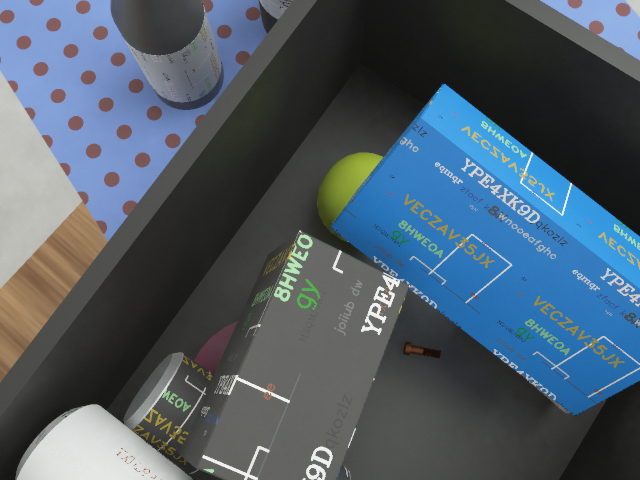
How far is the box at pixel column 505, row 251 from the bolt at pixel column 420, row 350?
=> About 151 millimetres apart.
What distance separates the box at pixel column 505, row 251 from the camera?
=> Estimated at 352 millimetres.
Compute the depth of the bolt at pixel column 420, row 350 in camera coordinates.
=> Somewhere near 484 millimetres.
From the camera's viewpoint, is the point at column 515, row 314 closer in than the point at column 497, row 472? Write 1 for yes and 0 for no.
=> 1
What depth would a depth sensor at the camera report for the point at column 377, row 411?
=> Roughly 483 millimetres from the viewpoint.
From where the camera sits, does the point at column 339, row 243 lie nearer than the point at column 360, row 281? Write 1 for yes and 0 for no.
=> 0
